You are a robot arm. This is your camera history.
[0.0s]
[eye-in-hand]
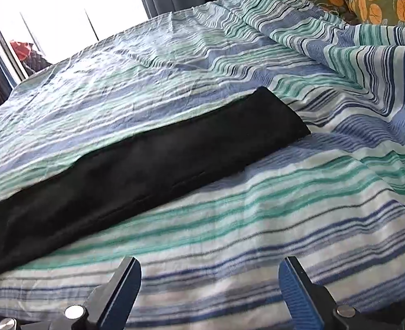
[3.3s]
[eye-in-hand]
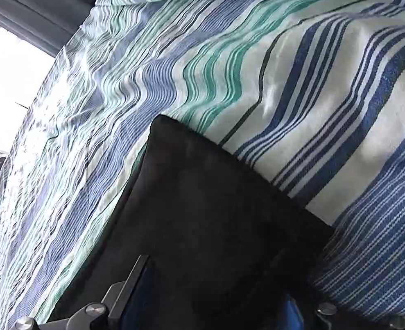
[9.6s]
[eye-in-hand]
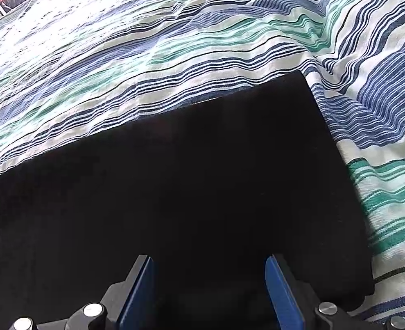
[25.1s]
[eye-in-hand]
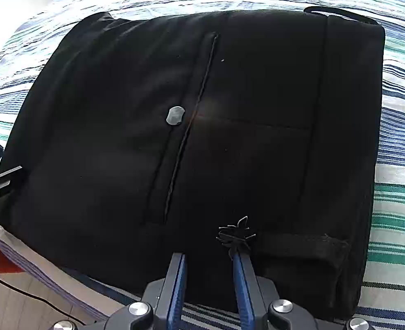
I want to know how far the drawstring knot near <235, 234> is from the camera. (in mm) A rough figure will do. 116 millimeters
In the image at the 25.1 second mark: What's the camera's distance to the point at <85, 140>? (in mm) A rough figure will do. 165 millimeters
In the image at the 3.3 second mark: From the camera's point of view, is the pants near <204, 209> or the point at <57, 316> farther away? The point at <57, 316>
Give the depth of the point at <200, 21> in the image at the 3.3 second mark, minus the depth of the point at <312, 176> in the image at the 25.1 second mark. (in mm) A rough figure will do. 96 millimeters
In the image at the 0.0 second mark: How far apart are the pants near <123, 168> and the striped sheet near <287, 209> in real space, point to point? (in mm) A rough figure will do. 231 millimeters
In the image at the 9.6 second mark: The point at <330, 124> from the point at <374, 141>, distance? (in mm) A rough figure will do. 33 millimeters
